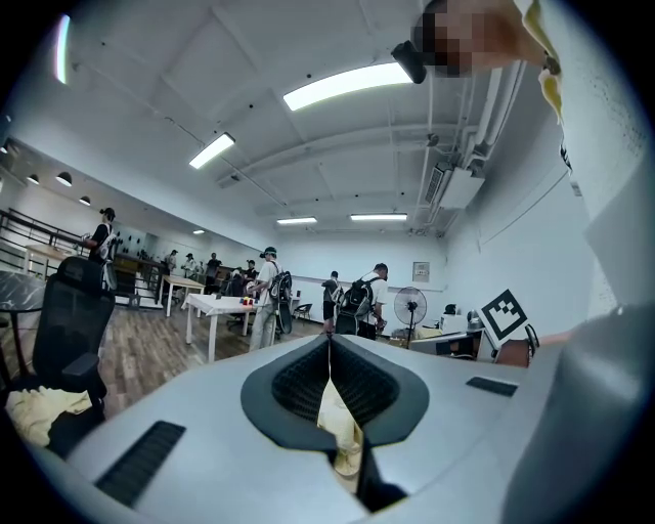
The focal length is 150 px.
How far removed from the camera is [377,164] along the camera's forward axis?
3.01 metres

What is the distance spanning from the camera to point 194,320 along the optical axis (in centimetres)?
302.0

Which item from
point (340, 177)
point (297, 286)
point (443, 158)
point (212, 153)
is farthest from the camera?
point (297, 286)

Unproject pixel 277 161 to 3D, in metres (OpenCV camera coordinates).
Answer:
(-1.226, -2.432, 3.267)

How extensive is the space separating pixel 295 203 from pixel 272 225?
2.32 metres

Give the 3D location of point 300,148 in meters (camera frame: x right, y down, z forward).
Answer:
(-0.578, -2.323, 2.751)

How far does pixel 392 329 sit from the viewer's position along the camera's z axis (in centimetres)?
480.1

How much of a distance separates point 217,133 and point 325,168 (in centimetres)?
268.8

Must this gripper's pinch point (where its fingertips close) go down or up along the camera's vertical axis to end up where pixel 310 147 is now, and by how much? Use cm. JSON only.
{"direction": "up", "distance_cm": 245.5}

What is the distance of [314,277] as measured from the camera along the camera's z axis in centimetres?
602.0

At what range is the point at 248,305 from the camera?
2.30 meters

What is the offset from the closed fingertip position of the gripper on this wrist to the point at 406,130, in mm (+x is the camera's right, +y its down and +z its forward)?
(1385, -2380, 1965)

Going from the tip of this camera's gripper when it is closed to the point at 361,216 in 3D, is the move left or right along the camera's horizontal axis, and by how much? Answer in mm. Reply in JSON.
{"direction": "right", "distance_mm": 857}

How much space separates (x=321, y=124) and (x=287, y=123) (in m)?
0.69

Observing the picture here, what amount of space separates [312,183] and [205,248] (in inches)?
213.11

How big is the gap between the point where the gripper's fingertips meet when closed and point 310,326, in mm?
5525

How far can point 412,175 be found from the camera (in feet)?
10.08

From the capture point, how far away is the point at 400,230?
524.9cm

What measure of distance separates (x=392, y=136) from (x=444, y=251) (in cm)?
414.4

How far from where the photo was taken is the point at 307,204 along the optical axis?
493.5 cm

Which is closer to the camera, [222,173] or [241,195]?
[222,173]

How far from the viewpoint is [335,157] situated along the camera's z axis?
110.04 inches

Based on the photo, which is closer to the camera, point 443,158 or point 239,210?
point 443,158

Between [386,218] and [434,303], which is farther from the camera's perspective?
[434,303]

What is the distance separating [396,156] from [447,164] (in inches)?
39.68

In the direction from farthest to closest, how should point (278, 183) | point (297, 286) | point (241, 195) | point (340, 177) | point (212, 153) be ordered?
point (297, 286) → point (241, 195) → point (278, 183) → point (340, 177) → point (212, 153)

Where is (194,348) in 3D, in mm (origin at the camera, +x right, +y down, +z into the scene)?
(-2229, 1465, 1890)
